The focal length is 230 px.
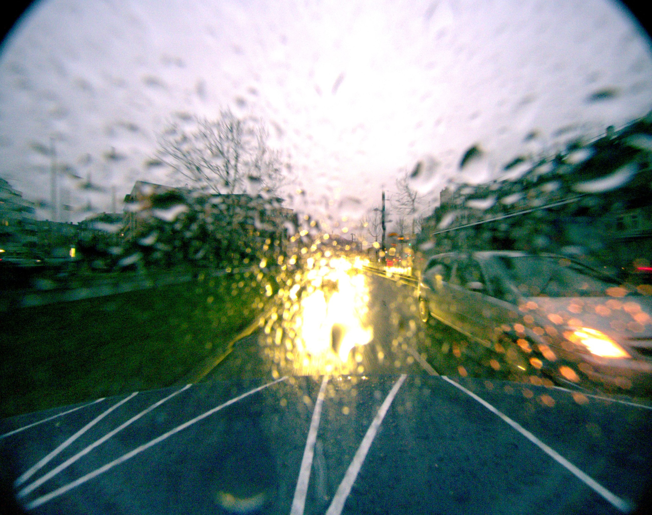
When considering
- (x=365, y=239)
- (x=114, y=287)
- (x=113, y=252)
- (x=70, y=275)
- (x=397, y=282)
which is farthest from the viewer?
(x=365, y=239)

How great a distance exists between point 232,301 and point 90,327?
11.9 ft

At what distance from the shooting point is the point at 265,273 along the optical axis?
2080 centimetres

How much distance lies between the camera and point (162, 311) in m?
6.52

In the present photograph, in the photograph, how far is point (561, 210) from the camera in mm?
5009

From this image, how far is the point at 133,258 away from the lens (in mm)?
20215

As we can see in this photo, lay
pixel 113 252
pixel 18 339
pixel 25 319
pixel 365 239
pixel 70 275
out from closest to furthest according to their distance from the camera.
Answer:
1. pixel 18 339
2. pixel 25 319
3. pixel 70 275
4. pixel 113 252
5. pixel 365 239

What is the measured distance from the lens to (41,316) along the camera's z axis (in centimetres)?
545

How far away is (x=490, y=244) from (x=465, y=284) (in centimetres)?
304

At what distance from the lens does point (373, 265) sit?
26081 millimetres

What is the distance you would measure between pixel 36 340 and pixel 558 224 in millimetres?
10904

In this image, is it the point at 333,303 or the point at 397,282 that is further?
the point at 397,282

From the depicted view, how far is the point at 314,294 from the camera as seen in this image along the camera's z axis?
11.9m

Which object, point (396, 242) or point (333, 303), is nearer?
point (333, 303)

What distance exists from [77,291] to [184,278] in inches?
245

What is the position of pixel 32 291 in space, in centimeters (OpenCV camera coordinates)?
(-1174, 125, 911)

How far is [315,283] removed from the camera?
1196 centimetres

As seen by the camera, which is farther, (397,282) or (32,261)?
(32,261)

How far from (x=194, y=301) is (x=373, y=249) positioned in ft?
80.7

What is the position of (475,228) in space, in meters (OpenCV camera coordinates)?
(4.97, -1.05, 7.67)

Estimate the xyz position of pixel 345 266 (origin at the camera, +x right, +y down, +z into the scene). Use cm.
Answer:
(203, 71, 2496)

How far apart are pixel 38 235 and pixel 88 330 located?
1644cm

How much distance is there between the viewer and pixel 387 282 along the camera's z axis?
14.5m
